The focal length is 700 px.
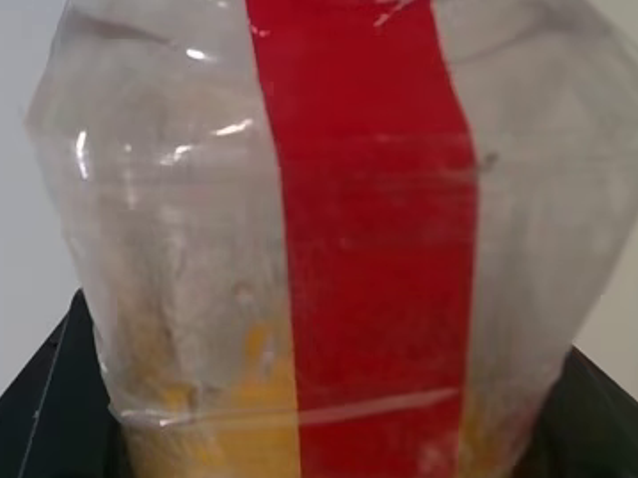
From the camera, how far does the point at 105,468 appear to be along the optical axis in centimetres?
5.9

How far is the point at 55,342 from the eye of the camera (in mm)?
70

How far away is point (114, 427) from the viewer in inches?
2.48

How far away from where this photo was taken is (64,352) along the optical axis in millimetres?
68

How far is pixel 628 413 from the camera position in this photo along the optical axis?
0.073 metres

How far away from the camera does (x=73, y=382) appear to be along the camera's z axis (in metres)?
0.065
